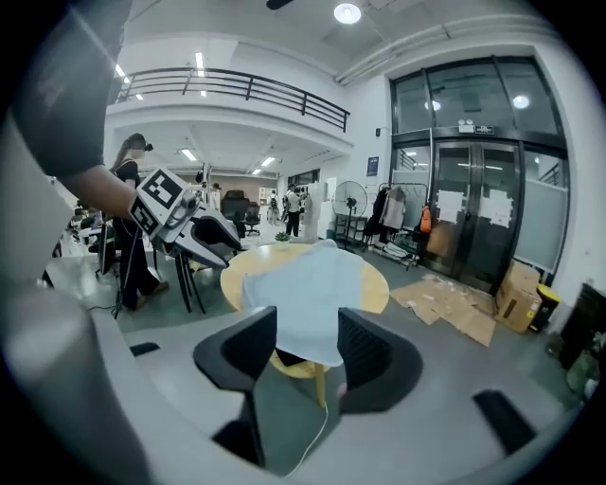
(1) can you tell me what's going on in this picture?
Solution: it's a wide fisheye view of a busy indoor workspace, with a light blue cloth on a round wooden table and a few people in the background.
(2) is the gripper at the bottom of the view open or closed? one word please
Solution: open
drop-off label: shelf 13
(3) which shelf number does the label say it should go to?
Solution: shelf 13
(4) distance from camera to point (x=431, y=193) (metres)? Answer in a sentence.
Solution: In camera coordinates, point (x=431, y=193) has a depth of 2.14 m.
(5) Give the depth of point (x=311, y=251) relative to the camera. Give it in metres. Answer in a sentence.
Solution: The z-distance from the camera to point (x=311, y=251) is 0.68 m.
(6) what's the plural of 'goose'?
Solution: geese
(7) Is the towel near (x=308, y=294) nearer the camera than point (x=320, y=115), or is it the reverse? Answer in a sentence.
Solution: Between the towel near (x=308, y=294) and point (x=320, y=115), the one that comes first in depth is the towel near (x=308, y=294).
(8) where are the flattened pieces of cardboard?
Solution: they're on the floor in front of the glass doors.
